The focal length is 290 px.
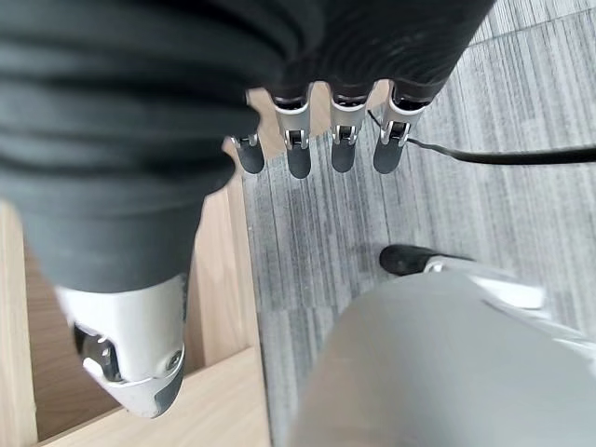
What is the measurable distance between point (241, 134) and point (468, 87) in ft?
2.289

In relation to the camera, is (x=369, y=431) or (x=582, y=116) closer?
(x=369, y=431)

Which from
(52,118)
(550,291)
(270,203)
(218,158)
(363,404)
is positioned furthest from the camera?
(270,203)

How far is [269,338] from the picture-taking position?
2.327ft

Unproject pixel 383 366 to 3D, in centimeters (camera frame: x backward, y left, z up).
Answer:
(-17.7, -6.0, -7.7)

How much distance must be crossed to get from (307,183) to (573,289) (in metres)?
0.532

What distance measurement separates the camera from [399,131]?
14.6cm

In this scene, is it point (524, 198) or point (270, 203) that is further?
point (270, 203)

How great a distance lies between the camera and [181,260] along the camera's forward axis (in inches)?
2.75

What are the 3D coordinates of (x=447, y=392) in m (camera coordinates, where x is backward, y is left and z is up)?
(-0.157, -0.088, -0.083)

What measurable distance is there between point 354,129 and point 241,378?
1.964ft

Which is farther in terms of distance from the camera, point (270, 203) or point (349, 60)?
point (270, 203)

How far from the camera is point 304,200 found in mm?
699

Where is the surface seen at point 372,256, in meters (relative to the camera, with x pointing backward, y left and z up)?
(-0.630, -0.191, -0.040)

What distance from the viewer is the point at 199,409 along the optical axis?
488 millimetres

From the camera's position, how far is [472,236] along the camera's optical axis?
1.851 feet

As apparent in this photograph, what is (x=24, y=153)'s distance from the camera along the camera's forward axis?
0.142 ft

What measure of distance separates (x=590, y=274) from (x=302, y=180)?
0.563 meters

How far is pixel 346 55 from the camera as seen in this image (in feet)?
0.221

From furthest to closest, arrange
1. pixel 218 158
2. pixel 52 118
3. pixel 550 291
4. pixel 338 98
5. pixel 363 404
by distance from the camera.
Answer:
pixel 550 291 → pixel 363 404 → pixel 338 98 → pixel 218 158 → pixel 52 118

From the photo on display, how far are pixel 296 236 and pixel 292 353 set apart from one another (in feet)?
0.903

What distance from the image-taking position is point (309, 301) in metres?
0.679

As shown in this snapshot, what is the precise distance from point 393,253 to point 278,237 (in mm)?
268
